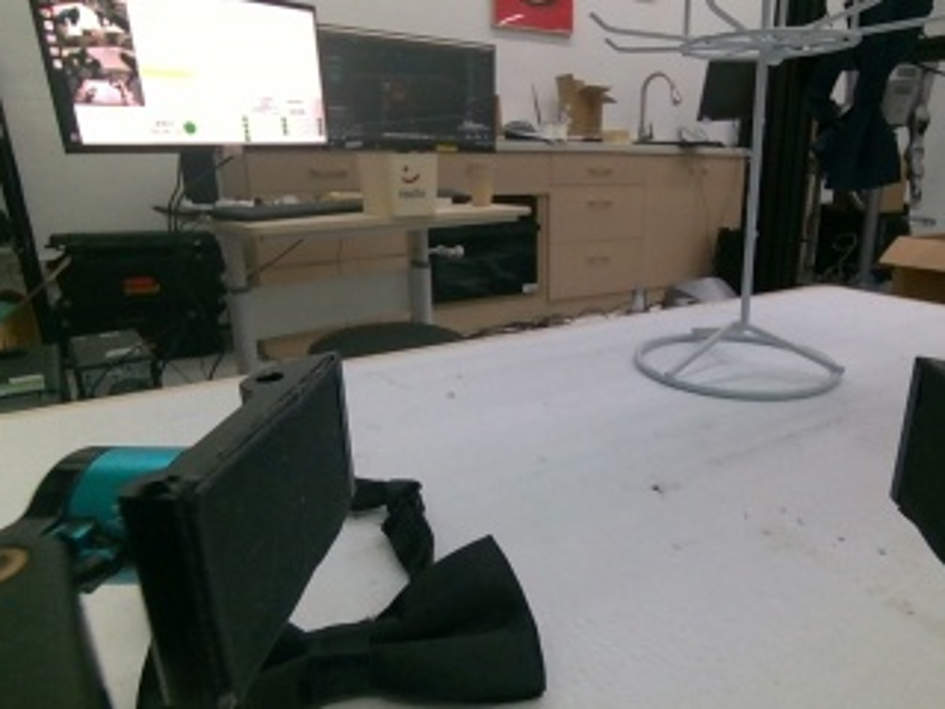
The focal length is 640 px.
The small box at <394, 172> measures 17.6 cm across.
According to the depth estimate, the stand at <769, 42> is 37.8 cm from the camera.
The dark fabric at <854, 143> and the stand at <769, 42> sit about 8.1 cm from each other.
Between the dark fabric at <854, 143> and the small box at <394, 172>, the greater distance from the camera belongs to the small box.
